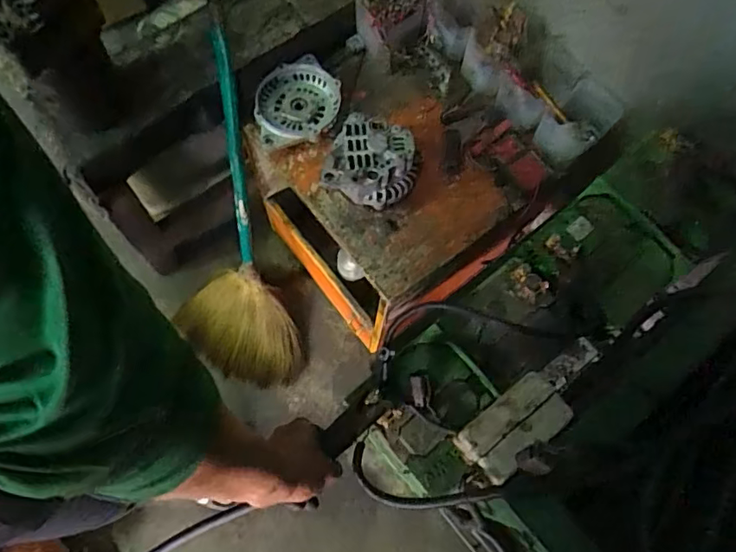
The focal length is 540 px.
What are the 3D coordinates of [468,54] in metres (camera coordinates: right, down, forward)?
(0.170, -0.377, 0.921)

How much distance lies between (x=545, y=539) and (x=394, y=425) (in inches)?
8.93

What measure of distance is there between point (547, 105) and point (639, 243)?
281mm

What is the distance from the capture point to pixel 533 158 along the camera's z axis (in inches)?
34.61

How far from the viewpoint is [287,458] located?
56.0 cm

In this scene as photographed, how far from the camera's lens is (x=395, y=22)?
88.0 centimetres

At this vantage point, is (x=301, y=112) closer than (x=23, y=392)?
No

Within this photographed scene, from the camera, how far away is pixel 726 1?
2.154 ft

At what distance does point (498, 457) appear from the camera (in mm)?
484

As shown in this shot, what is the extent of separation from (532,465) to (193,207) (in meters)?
1.006

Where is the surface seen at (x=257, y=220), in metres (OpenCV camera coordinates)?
(-0.276, -0.140, 1.352)

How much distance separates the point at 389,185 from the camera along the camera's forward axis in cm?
80.6

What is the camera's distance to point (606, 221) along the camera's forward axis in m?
0.732

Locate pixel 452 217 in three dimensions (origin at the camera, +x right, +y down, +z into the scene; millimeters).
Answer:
(137, -95, 880)

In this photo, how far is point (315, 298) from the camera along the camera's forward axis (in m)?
1.334

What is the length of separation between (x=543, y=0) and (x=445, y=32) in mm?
161

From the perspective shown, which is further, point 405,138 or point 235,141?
point 235,141

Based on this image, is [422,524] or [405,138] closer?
[405,138]

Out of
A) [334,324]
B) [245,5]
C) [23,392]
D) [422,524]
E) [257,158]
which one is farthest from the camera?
[334,324]

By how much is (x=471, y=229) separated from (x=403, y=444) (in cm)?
37.6

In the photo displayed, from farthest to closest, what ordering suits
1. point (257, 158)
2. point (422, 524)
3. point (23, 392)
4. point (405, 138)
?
point (422, 524) > point (257, 158) > point (405, 138) > point (23, 392)

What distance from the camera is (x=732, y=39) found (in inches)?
26.50

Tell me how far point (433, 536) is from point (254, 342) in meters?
0.576
